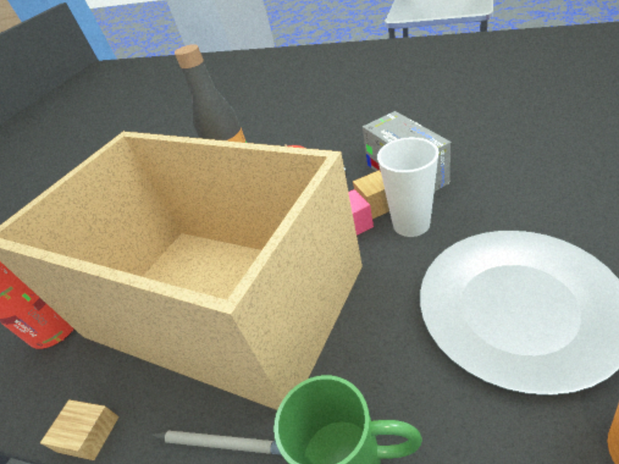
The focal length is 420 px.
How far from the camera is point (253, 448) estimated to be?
0.379 meters

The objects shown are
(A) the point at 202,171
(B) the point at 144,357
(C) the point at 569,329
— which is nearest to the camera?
(C) the point at 569,329

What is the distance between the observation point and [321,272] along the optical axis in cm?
41.5

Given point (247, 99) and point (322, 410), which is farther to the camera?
point (247, 99)

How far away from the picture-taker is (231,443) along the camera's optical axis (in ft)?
1.264

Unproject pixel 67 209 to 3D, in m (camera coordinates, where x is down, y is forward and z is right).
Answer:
(-0.024, 0.487, -0.269)

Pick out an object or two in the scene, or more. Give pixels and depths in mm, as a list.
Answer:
- jar (3, 293): 469 mm
- block (79, 430): 413 mm
- plate (528, 311): 420 mm

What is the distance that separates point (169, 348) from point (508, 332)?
34.1cm

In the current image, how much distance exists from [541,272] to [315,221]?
27.1cm

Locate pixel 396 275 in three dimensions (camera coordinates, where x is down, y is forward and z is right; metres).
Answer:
(0.053, 0.500, 0.106)

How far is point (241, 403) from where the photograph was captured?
424 millimetres

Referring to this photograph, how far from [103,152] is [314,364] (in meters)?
0.350

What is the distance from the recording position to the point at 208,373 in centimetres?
41.9

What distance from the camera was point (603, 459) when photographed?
1.033ft

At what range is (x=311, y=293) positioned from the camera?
15.84 inches

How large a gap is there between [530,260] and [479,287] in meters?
0.071

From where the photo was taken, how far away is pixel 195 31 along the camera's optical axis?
2.402m

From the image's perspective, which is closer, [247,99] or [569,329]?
[569,329]
